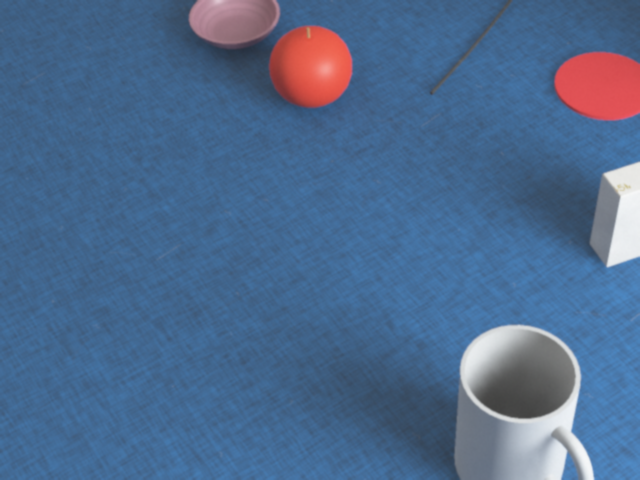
1. Going by depth from the camera, is point column 492, row 382 the nearer one relative to the coaster near column 600, row 86?
yes
2. What is the depth value of point column 141, row 286, in inches?
39.5 inches
3. what is distance of the bowl near column 234, row 21 to the camera
(in inches)
48.2 inches
4. From the camera, how far is point column 157, row 439, in inches?
35.6 inches
